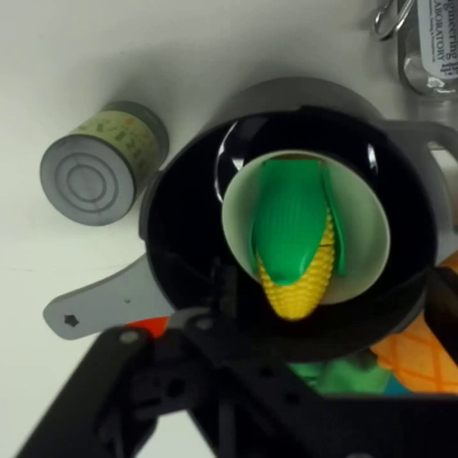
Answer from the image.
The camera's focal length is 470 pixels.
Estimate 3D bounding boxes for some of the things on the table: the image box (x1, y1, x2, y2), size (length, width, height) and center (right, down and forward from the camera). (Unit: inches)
- tin can: [40, 101, 169, 226], [1.8, 1.6, 2.5], [-2.2, -1.4, 9.2] in

